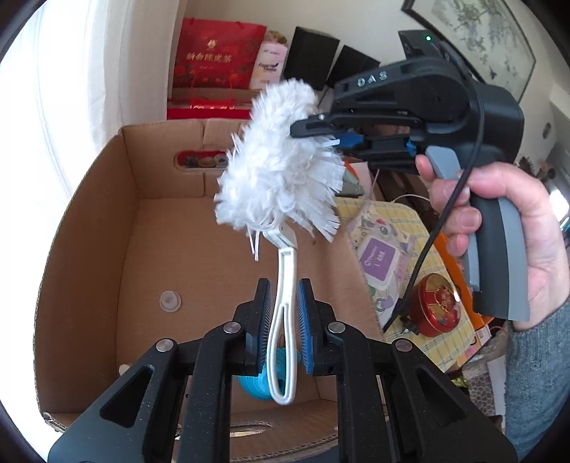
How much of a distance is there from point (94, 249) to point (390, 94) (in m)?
0.290

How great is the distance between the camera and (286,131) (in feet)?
0.553

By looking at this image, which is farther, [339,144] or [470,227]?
[339,144]

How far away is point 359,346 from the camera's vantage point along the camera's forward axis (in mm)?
64

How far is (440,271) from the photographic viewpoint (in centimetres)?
39.3

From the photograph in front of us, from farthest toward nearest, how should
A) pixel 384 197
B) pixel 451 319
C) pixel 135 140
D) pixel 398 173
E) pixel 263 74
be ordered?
pixel 384 197, pixel 398 173, pixel 263 74, pixel 451 319, pixel 135 140

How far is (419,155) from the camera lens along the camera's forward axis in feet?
0.382

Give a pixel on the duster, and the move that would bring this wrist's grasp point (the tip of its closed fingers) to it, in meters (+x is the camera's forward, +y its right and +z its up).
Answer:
[278,168], offset (0.039, -0.003, 0.083)

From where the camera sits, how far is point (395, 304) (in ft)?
0.904

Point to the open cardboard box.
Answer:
(88, 220)

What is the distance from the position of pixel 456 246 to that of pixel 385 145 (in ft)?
0.340

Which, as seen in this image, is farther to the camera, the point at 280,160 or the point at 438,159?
the point at 280,160

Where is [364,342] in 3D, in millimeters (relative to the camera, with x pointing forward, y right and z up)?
(66, 29, -40)

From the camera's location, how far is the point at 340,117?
0.435 ft

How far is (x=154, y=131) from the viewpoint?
23.5 cm

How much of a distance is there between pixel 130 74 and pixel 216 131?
190 mm

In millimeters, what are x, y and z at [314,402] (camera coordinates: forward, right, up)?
(185, 36, -194)

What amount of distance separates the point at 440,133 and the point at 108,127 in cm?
31.9

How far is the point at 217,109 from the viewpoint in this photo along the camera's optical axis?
473 millimetres
